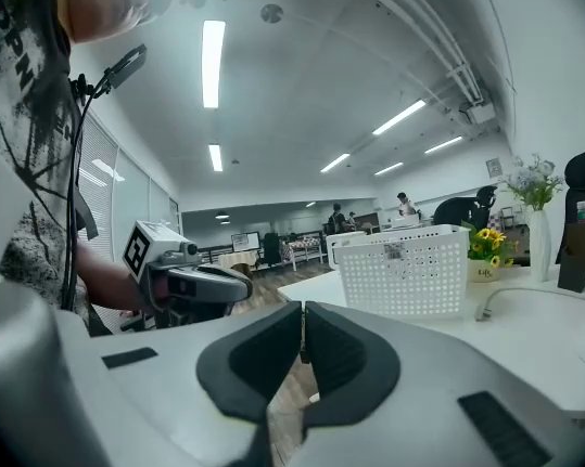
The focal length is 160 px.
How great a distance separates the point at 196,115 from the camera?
8.627 feet

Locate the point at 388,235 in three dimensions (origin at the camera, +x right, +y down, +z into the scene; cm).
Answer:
(36.5, 1.3, 57.4)

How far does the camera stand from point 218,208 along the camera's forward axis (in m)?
4.784

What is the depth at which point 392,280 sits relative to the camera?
0.360 metres

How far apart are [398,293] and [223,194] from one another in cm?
524.8

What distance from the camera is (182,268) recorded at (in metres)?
0.217

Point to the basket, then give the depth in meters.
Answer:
(404, 270), 0.341 meters

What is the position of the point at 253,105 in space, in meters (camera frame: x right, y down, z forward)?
(-0.830, -2.567, 2.745)

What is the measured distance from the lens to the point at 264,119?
10.572 ft

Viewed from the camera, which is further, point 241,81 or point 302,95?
point 302,95

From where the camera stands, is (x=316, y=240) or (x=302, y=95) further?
(x=316, y=240)

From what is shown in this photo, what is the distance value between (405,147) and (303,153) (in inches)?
143.53

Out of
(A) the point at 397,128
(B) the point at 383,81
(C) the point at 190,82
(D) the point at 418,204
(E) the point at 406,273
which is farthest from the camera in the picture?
(D) the point at 418,204

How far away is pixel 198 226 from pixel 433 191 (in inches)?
320.87

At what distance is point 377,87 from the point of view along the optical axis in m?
2.308

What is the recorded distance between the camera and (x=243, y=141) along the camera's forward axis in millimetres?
3916

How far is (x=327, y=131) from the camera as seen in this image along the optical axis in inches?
153.80

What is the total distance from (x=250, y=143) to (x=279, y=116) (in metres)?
1.260
